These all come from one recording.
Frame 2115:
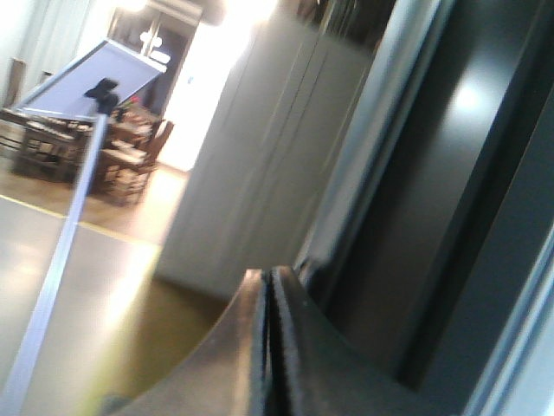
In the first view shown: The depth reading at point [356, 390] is 6cm.
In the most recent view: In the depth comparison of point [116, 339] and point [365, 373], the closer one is point [365, 373].
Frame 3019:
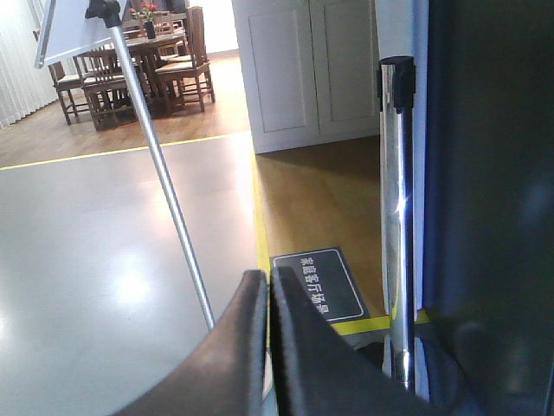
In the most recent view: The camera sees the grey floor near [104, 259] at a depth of 198cm.
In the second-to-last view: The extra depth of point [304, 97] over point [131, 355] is 50cm.
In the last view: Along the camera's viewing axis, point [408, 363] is 108cm out.
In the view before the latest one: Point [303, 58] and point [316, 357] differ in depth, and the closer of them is point [316, 357].
